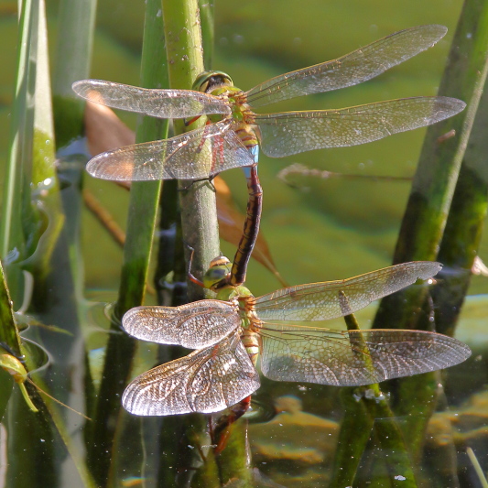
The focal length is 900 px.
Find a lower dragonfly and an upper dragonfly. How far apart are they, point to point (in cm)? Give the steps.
Lower dragonfly: pixel (278, 341), depth ≈ 25.3 cm
Upper dragonfly: pixel (265, 126), depth ≈ 25.8 cm
Offset in the image plane ≈ 6.1 cm
Depth offset = 25.8 − 25.3 = 0.5 cm
Distance = √(offset in the image plane² + depth offset²) = √(6.1² + 0.5²) = 6.1 cm
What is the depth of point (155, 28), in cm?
24.1
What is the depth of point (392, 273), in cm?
24.5
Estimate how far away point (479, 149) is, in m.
0.294
